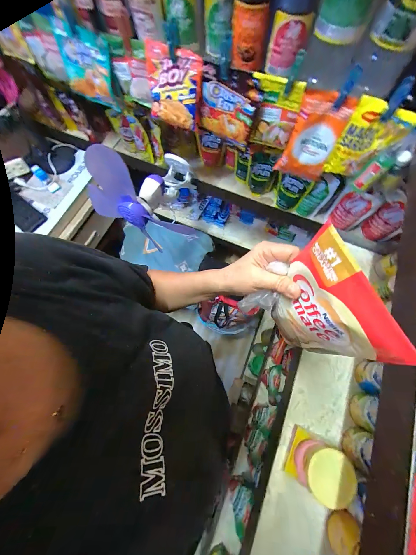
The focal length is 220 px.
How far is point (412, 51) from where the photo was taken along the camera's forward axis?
1.067 feet

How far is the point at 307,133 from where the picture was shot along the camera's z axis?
41.1 centimetres

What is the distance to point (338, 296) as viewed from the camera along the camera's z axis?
0.18 m

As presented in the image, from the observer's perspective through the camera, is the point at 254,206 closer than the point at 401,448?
No

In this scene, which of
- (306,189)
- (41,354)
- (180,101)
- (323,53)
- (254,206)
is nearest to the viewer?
(41,354)

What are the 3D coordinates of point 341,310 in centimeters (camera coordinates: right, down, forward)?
(11.2, 2.7, 18.3)

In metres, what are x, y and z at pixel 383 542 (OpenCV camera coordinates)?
(0.160, 0.241, 0.199)

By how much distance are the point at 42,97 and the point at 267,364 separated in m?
1.18

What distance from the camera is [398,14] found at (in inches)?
11.38

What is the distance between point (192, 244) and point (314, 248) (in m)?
0.81

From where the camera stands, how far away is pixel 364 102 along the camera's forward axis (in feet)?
1.14

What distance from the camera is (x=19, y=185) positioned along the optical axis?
0.69 metres

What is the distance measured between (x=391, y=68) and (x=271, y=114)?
0.604 ft

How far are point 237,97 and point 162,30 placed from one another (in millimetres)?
189

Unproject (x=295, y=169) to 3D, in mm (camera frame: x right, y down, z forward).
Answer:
(197, -245, 494)

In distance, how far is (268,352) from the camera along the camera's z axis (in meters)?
0.82

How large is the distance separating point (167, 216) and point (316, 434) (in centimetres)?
96.6

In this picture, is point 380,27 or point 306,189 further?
point 306,189

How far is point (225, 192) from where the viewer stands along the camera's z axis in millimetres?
706

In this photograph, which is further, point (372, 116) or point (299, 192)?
point (299, 192)

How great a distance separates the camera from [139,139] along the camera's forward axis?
68.8cm

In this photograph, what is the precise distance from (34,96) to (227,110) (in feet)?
2.31

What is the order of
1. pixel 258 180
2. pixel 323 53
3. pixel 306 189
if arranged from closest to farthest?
pixel 323 53 → pixel 306 189 → pixel 258 180
